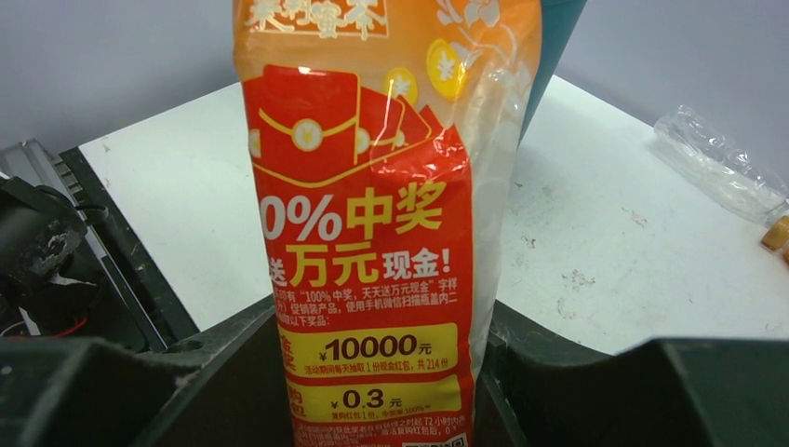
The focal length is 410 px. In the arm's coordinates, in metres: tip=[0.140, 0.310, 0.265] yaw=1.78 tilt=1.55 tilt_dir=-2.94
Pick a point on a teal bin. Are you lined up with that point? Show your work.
Teal bin: at (560, 25)
Spot straight below the gripper: (376, 431)
Error right in the picture ≈ 0.145 m
Error up in the picture ≈ 0.253 m
Picture right, in the arm's axes = (cos(yaw), sin(yaw)) = (cos(1.78), sin(1.78)) = (-0.208, 0.978)
Picture up, in the arm's axes = (-sin(yaw), cos(yaw)) = (-0.978, -0.208)
Move = error right × picture right + error up × picture up = 0.145 × (-0.208, 0.978) + 0.253 × (-0.978, -0.208) = (-0.278, 0.089) m
Target = tip + move = (0.140, 0.310) + (-0.278, 0.089) = (-0.138, 0.399) m
Distance to move = √((-0.278)² + 0.089²) = 0.292 m
Lined up (within 0.02 m)? 0.292 ≥ 0.02, so no
